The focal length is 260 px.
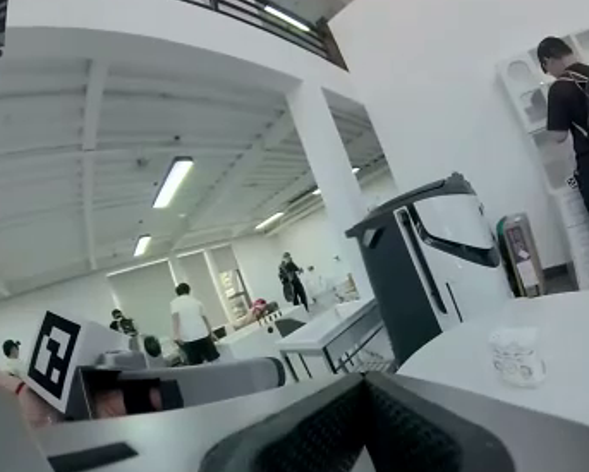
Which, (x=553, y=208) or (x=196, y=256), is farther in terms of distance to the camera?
(x=196, y=256)

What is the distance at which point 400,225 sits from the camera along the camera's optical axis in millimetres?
1195

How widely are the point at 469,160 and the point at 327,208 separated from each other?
1.429 metres

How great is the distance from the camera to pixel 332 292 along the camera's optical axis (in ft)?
19.703

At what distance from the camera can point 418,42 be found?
2.132 metres

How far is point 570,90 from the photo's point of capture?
75.3 cm

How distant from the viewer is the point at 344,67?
2.900 metres

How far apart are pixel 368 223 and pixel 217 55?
152.1cm

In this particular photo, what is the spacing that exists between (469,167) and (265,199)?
426.1 cm

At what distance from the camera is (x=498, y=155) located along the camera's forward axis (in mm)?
1791

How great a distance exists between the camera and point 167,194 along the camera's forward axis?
3238mm

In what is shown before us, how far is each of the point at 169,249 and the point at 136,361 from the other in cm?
623.8

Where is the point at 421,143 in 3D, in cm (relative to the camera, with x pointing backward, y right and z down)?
(-232.6, 123.8, -96.3)

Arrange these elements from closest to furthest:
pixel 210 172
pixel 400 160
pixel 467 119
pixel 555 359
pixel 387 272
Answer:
1. pixel 555 359
2. pixel 387 272
3. pixel 467 119
4. pixel 400 160
5. pixel 210 172

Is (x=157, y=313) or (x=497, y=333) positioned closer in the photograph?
(x=497, y=333)

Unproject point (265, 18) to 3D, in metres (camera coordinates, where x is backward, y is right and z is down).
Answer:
(-2.401, -0.439, -2.312)

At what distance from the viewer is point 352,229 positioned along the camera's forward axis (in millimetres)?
1420

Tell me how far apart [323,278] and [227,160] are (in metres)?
3.424

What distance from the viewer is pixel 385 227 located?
125.8 centimetres

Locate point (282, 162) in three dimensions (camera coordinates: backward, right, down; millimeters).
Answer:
(-4302, -222, -1214)

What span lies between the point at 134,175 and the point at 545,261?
453.8 centimetres

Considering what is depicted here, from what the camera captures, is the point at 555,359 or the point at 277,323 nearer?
the point at 555,359

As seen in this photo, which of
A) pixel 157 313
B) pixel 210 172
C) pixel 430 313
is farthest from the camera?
pixel 157 313
